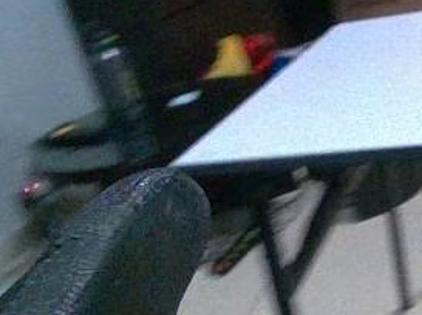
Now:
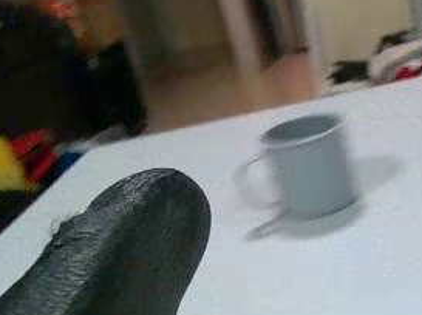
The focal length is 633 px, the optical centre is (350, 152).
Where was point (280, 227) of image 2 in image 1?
out of view
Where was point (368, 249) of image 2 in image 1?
out of view
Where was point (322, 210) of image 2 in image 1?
out of view
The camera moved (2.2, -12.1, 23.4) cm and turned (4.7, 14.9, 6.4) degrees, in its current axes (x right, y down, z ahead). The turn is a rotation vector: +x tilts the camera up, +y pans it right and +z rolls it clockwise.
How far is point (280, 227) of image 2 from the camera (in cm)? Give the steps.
In image 1: out of view, so can't triangulate
Depth ≈ 55.7 cm
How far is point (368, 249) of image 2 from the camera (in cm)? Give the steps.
In image 1: out of view, so can't triangulate
Depth ≈ 49.1 cm
